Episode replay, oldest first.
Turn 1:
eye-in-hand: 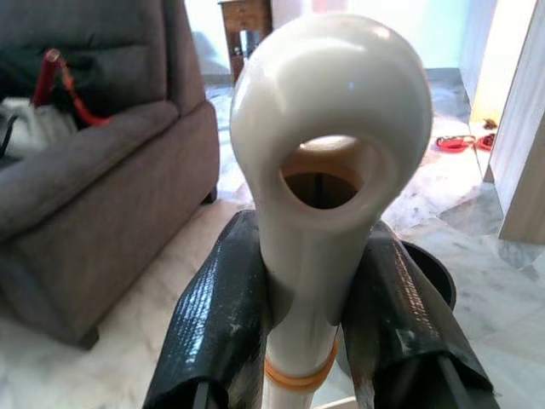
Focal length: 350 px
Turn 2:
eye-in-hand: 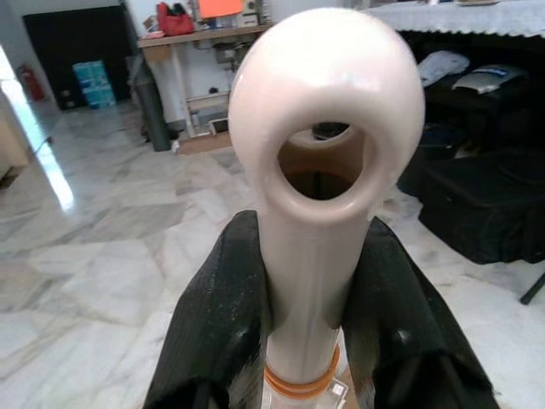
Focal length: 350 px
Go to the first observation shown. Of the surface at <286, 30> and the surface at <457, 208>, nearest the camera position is the surface at <286, 30>.
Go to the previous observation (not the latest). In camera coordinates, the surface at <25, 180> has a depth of 32.2 inches.
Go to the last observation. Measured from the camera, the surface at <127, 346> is 39.9 inches away.
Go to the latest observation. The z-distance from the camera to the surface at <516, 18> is 47.8 inches.
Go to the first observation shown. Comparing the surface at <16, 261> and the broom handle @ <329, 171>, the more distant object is the surface at <16, 261>.
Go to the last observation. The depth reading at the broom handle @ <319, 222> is 2.3 inches.
